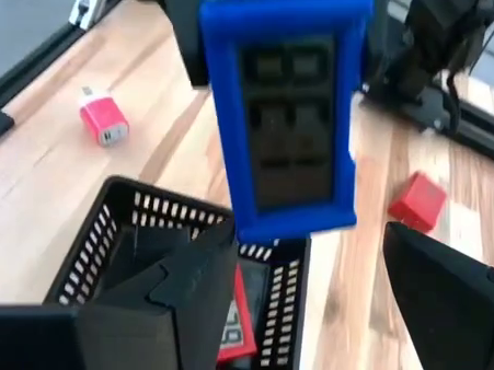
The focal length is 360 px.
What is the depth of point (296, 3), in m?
0.07
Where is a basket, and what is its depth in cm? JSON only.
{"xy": [130, 204], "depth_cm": 26.1}
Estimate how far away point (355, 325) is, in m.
0.31
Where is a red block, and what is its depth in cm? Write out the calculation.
Pixel: (415, 207)
Edge pixels: (402, 190), (438, 217)
Span in the image = √((438 − 402)² + (217 − 190)²) = 45 px
Physical span ≈ 4.6 cm
Depth = focal length × physical span / span in the image = 360 × 4.6 / 45 = 36.8 cm
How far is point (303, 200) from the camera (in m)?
0.09
